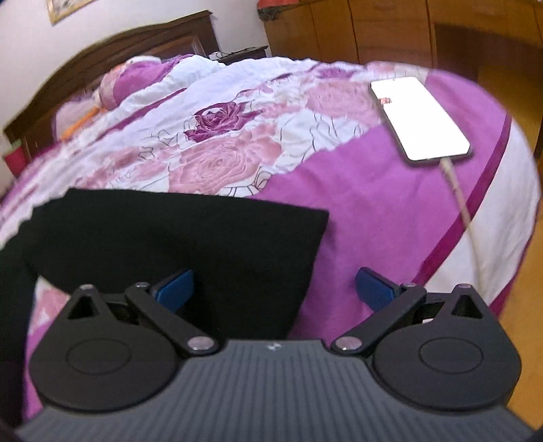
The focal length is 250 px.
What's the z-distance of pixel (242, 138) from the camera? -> 0.273 m
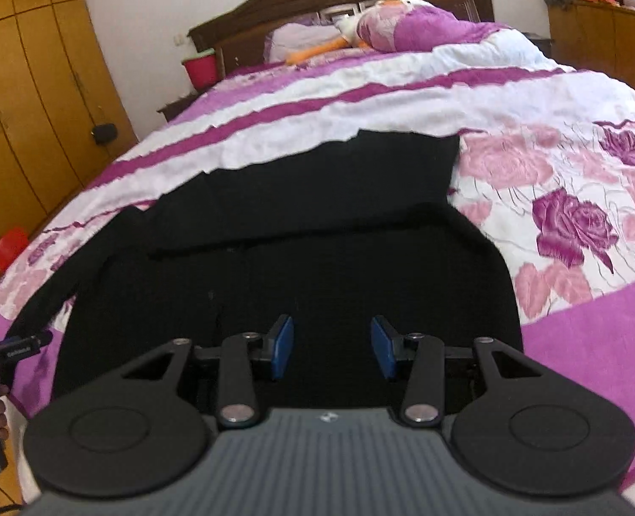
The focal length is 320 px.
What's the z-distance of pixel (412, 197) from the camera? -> 0.273 m
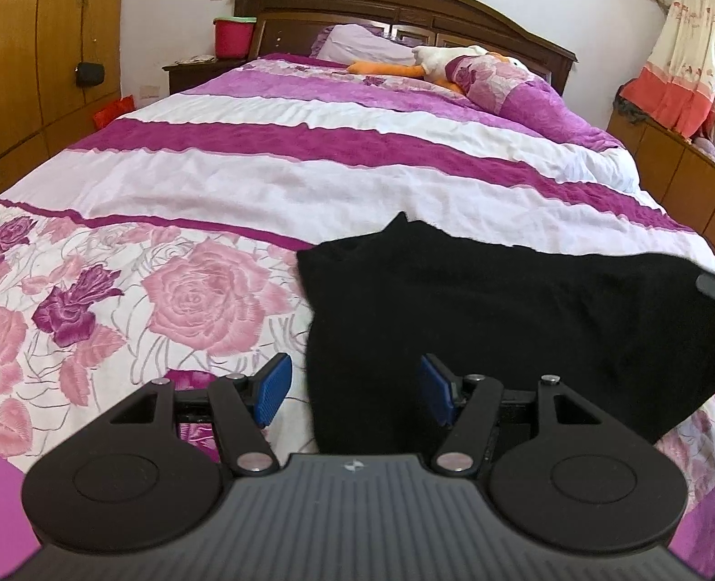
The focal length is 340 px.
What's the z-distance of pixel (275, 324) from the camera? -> 0.233 m
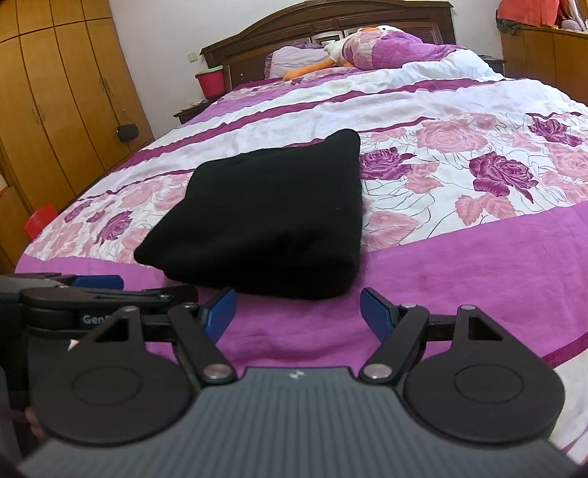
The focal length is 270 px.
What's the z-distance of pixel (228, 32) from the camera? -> 1.848 m
